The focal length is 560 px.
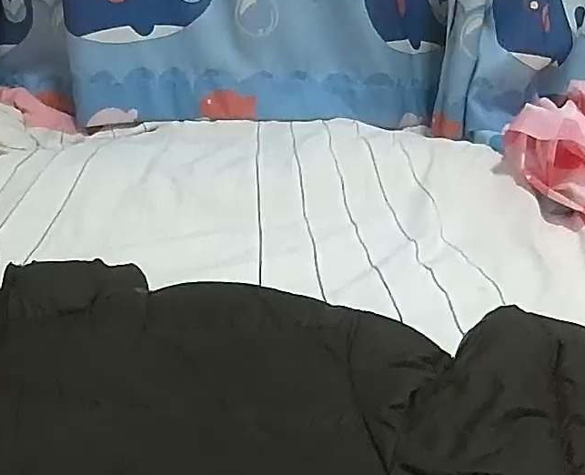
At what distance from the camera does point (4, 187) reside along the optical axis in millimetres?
692

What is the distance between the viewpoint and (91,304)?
1.358 ft

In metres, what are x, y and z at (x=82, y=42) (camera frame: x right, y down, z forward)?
(-0.355, -0.373, 0.947)

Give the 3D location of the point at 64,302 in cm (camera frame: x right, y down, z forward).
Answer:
(-17.6, 4.8, 41.0)

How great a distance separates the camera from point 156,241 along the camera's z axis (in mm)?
598

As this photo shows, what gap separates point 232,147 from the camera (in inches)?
33.44

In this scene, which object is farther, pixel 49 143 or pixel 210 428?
pixel 49 143

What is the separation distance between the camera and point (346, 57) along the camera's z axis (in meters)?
1.034

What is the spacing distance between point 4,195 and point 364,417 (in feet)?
1.910

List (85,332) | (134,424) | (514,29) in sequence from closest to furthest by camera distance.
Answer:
1. (134,424)
2. (85,332)
3. (514,29)

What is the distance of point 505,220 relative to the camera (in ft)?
2.202

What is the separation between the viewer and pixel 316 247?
60.4 centimetres

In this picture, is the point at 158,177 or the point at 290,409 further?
the point at 158,177

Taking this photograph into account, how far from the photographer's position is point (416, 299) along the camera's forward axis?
0.503 metres

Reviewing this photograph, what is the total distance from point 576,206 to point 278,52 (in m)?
0.582

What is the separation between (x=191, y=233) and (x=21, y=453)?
40.9 cm

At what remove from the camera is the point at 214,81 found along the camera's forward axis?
1.007m

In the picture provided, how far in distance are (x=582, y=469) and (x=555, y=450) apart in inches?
0.74

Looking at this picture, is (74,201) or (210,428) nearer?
(210,428)

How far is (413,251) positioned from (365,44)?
0.576m

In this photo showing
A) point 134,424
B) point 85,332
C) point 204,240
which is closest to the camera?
point 134,424

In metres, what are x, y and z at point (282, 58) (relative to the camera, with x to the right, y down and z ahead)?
(-0.004, -0.332, 1.017)

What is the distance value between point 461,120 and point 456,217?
0.367 m
